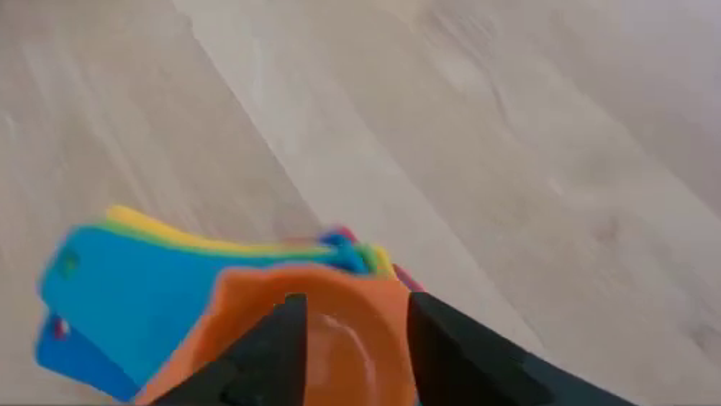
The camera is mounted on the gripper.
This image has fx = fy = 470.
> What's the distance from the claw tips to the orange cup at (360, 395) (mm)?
25 mm
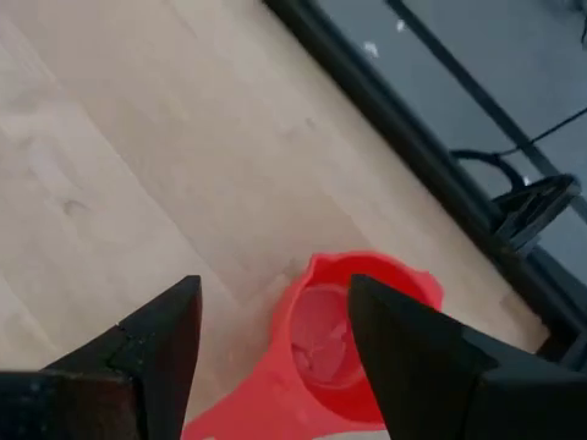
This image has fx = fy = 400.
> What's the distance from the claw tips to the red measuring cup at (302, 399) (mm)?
92 mm
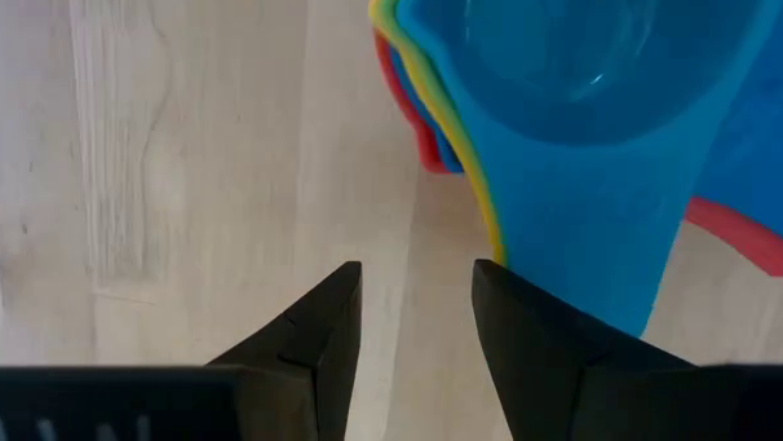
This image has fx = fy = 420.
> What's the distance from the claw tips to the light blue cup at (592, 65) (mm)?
83 mm
